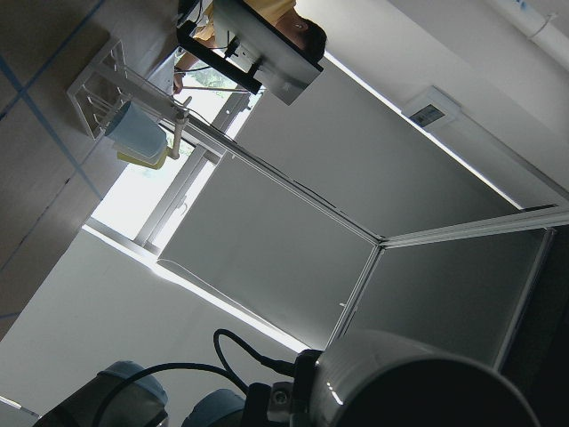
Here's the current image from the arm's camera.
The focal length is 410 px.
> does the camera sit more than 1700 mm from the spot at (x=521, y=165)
Yes.
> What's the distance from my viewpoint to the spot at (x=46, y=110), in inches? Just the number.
25.4
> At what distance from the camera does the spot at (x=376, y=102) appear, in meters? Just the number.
2.975
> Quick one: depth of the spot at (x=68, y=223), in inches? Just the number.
44.0
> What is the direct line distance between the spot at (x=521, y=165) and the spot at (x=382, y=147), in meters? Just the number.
0.892
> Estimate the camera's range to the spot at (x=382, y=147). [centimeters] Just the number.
296.0
